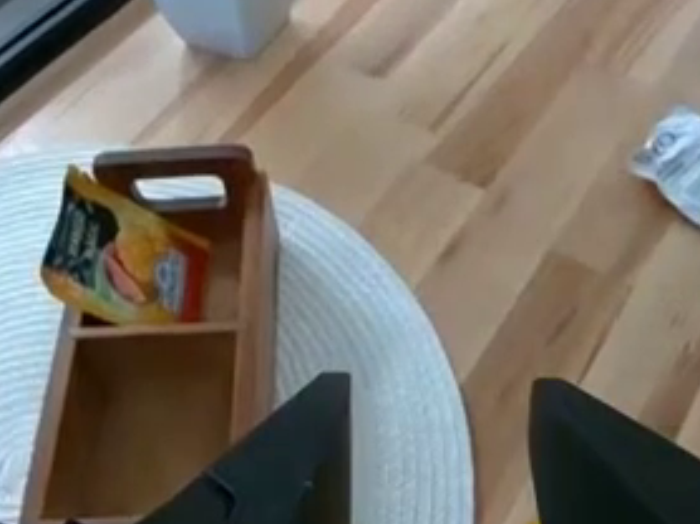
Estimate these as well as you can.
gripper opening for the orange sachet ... 3 inches
